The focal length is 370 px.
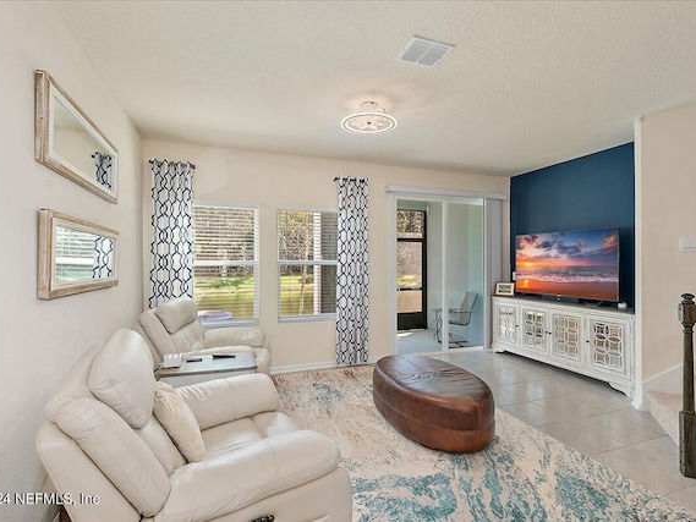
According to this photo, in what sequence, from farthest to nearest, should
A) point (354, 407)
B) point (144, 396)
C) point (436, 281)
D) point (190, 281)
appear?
point (436, 281) > point (190, 281) > point (354, 407) > point (144, 396)

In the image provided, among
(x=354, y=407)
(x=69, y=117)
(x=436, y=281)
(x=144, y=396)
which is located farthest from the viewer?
(x=436, y=281)

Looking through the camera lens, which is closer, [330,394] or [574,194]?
[330,394]

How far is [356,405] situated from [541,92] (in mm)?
3070

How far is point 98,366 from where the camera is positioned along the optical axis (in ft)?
4.37

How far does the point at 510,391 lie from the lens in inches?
152

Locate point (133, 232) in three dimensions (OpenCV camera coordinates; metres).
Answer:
(-2.07, -0.27, 3.66)

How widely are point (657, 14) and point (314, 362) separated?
4.32 m

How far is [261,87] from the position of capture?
2.82 meters

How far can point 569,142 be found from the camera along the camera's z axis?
4095 millimetres

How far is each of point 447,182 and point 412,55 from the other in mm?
3270

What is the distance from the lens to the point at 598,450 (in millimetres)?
2644

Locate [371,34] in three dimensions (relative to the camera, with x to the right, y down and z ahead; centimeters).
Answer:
(14, -131, 215)

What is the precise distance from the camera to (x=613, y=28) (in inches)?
81.2

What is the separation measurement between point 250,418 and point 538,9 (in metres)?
2.73

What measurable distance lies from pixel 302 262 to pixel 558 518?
3488 millimetres

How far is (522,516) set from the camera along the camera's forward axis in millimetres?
1981

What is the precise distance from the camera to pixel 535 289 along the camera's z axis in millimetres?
4977

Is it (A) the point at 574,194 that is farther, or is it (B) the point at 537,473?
(A) the point at 574,194

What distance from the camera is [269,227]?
14.8 ft

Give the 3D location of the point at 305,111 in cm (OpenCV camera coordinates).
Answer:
(-37, -131, 328)

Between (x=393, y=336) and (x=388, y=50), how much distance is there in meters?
3.67

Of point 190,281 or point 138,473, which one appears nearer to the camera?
point 138,473
